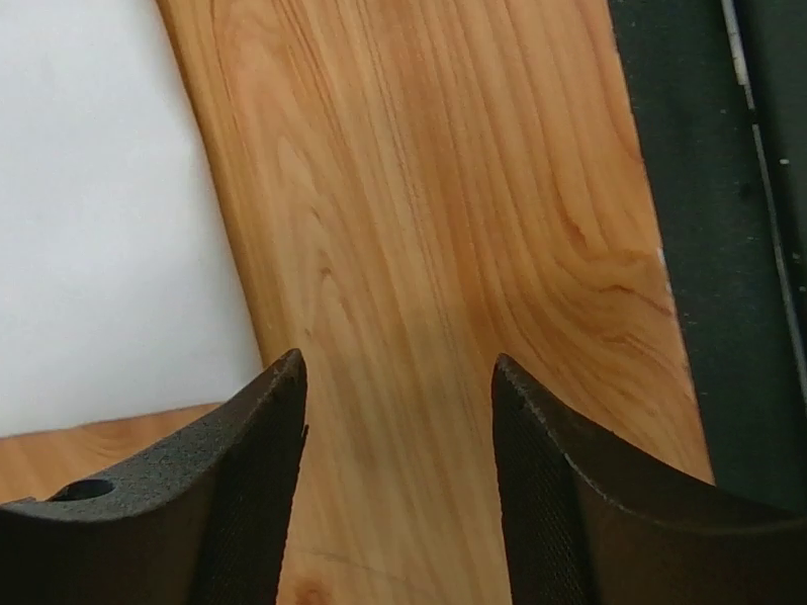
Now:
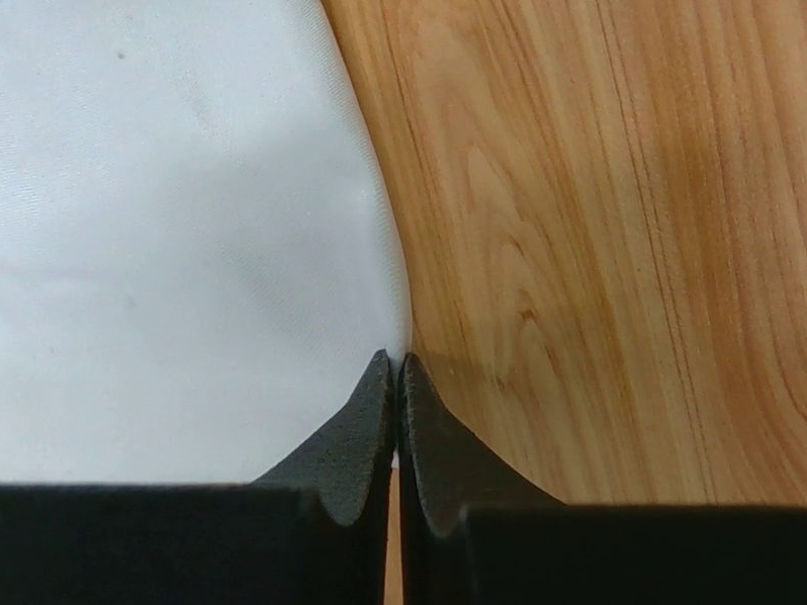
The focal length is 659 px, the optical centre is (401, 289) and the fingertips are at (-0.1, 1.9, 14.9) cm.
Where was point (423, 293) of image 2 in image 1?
[245, 259]
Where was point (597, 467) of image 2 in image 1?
[383, 398]
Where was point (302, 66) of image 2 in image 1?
[133, 45]
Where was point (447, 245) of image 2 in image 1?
[263, 216]
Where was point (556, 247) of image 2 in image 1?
[345, 215]
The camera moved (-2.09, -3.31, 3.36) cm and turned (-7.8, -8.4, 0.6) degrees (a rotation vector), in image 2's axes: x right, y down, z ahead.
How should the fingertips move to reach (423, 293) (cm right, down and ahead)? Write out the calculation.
In image 1: (245, 259)
Lens distortion: small
Corrected for the turn = (245, 259) rotated by (7.8, 8.4, -0.6) degrees = (342, 171)
Parallax in y = 171 - 293 = -122 px
Pixels from centre = 171 - 289 = -118 px
Depth = (focal length · move down - pixels from centre · move ahead) / parallax = (659 · (-3.31) - (-118) · 3.36) / (-122) = (-2181.29 - (-396.48)) / (-122) = -1784.81 / (-122) = 14.6 cm
Right of the camera = (x - centre x) · depth / focal length = (423 - 401) · 14.6 / 659 = 0.5 cm
Down from the camera = (y - centre y) · depth / focal length = (293 - 289) · 14.6 / 659 = 0.1 cm
Offset = (right, down, depth) - fingertips = (0.5, 0.1, 14.6) - (-0.1, 1.9, 14.9) = (0.6, -1.8, -0.3) cm
Between the fingers? maybe
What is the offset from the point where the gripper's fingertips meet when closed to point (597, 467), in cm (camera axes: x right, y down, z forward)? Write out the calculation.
In image 1: (383, 398)
Lens distortion: small
Corrected for the turn = (383, 398) rotated by (7.8, 8.4, -0.6) degrees = (480, 307)
Parallax in y = 307 - 467 = -160 px
Pixels from centre = 307 - 289 = 18 px
Depth = (focal length · move down - pixels from centre · move ahead) / parallax = (659 · (-3.31) - 18 · 3.36) / (-160) = (-2181.29 - 60.48) / (-160) = -2241.77 / (-160) = 14.0 cm
Right of the camera = (x - centre x) · depth / focal length = (597 - 401) · 14.0 / 659 = 4.2 cm
Down from the camera = (y - centre y) · depth / focal length = (467 - 289) · 14.0 / 659 = 3.8 cm
Offset = (right, down, depth) - fingertips = (4.2, 3.8, 14.0) - (-0.1, 1.9, 14.9) = (4.3, 1.9, -0.9) cm
Between the fingers? maybe
